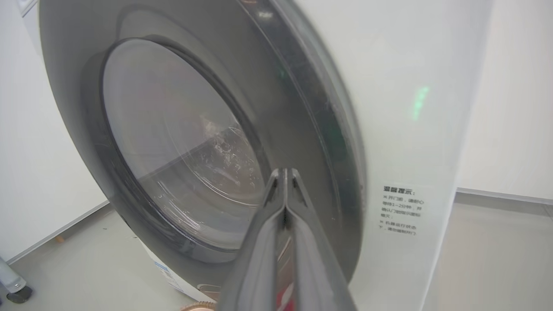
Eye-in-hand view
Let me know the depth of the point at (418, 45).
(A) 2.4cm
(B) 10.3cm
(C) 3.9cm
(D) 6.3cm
B
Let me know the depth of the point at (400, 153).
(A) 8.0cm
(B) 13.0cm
B
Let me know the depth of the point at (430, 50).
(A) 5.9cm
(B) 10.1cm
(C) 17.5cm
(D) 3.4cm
B
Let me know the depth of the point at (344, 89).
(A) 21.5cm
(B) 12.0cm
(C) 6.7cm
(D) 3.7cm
B
